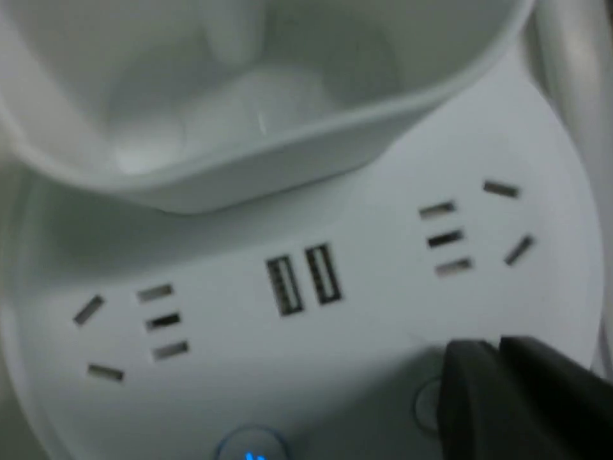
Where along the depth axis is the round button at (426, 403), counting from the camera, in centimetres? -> 12.2
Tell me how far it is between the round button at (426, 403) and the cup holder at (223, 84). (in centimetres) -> 8.0
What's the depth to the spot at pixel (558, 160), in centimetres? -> 12.9
